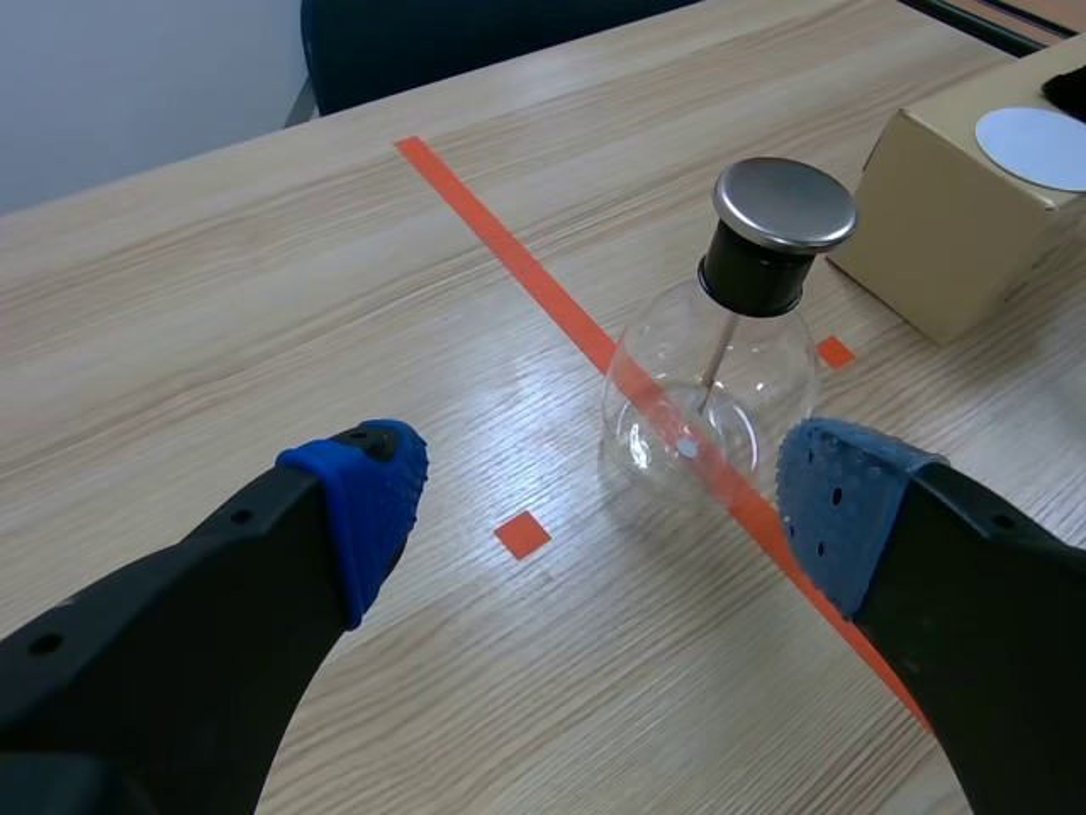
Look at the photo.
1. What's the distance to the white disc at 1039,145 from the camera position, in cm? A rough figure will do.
34
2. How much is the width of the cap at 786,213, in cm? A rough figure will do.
6
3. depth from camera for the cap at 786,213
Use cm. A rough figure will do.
22
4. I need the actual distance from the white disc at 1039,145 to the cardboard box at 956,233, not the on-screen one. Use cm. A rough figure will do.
5
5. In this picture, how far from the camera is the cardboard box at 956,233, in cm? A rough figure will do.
36
